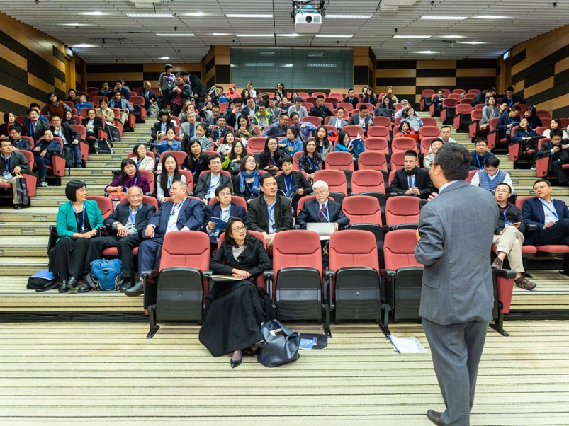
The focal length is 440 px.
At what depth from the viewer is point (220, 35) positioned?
37.4 feet

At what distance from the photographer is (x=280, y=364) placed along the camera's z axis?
283 centimetres

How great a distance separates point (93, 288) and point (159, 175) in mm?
1659

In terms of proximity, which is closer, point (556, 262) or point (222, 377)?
point (222, 377)

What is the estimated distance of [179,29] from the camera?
10833 millimetres

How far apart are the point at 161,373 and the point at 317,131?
4634mm

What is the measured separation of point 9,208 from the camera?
546 centimetres

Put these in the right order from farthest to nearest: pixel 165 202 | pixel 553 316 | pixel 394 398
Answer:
pixel 165 202 → pixel 553 316 → pixel 394 398

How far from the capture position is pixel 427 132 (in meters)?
7.70

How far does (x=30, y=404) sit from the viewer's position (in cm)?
239

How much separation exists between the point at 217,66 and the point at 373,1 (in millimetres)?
5299

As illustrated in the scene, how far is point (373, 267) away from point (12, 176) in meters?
4.71

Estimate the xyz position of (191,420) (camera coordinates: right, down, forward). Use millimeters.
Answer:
(-470, 1053, 2216)

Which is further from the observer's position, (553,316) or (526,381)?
(553,316)

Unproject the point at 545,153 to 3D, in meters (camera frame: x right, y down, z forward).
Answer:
(3.83, -0.87, 6.36)

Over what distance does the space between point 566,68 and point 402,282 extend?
9.12m

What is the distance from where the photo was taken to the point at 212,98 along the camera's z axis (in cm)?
1002

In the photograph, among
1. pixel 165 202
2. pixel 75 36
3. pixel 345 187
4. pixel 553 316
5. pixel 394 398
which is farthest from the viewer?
pixel 75 36

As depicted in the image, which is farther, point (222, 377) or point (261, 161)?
point (261, 161)

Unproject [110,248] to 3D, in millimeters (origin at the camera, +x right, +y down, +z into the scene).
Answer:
(-1605, 329, 4037)

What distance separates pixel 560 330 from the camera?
3.39 meters

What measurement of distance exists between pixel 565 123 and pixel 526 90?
3001mm

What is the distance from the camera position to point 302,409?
2.31 metres
